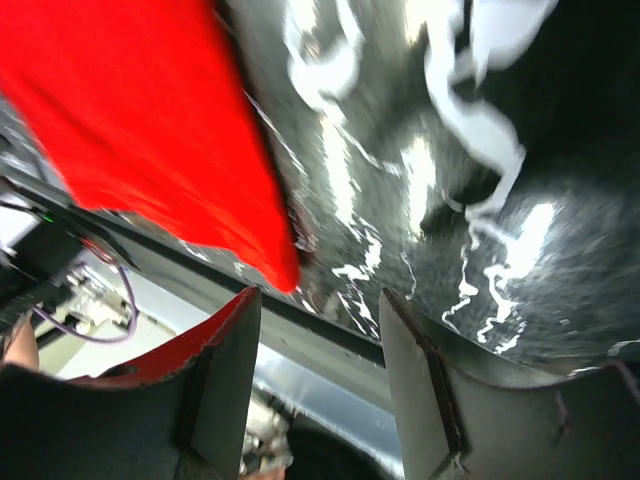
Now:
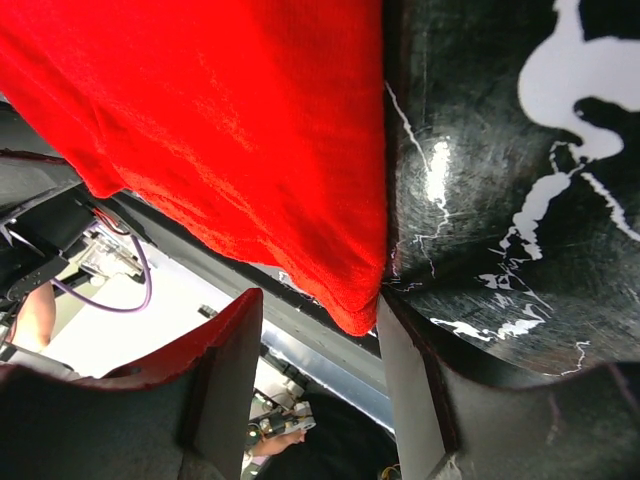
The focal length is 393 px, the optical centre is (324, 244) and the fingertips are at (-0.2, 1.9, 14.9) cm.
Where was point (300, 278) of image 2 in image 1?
[242, 252]
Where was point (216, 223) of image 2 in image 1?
[178, 214]
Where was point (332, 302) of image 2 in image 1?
[262, 263]
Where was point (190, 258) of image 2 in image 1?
[170, 277]
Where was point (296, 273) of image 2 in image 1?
[239, 248]
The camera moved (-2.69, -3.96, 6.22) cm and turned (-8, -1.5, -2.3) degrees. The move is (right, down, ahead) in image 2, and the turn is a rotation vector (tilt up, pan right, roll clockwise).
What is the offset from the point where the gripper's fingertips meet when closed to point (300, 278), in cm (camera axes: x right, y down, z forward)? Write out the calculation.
Match in image 1: (242, 252)
Lens distortion: small
Without the rotation = (242, 252) rotated by (8, 1.5, 2.3) degrees = (253, 194)
Disparity in y = 194 - 278 = -84 px
Pixels from centre = 194 - 244 = -50 px
Depth = (focal length × move down - pixels from centre × move ahead) / disparity = (393 × (-3.96) - (-50) × 6.22) / (-84) = (-1556.28 - (-311)) / (-84) = -1245.28 / (-84) = 14.8 cm
Right of the camera = (x - centre x) × depth / focal length = (300 - 324) × 14.8 / 393 = -0.9 cm
Down from the camera = (y - centre y) × depth / focal length = (278 - 244) × 14.8 / 393 = 1.3 cm
Offset = (right, down, depth) - fingertips = (-0.9, 1.3, 14.8) - (-0.2, 1.9, 14.9) = (-0.7, -0.6, -0.1) cm
If I closed now, would that point be between the fingertips? yes
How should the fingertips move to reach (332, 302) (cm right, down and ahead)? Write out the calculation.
Match in image 1: (262, 263)
Lens distortion: small
Without the rotation = (262, 263) rotated by (8, 1.5, 2.3) degrees = (273, 206)
Disparity in y = 206 - 302 = -96 px
Pixels from centre = 206 - 244 = -38 px
Depth = (focal length × move down - pixels from centre × move ahead) / disparity = (393 × (-3.96) - (-38) × 6.22) / (-96) = (-1556.28 - (-236.36)) / (-96) = -1319.92 / (-96) = 13.7 cm
Right of the camera = (x - centre x) × depth / focal length = (332 - 324) × 13.7 / 393 = 0.3 cm
Down from the camera = (y - centre y) × depth / focal length = (302 - 244) × 13.7 / 393 = 2.0 cm
Offset = (right, down, depth) - fingertips = (0.3, 2.0, 13.7) - (-0.2, 1.9, 14.9) = (0.5, 0.1, -1.2) cm
If I closed now, would that point be between the fingertips? yes
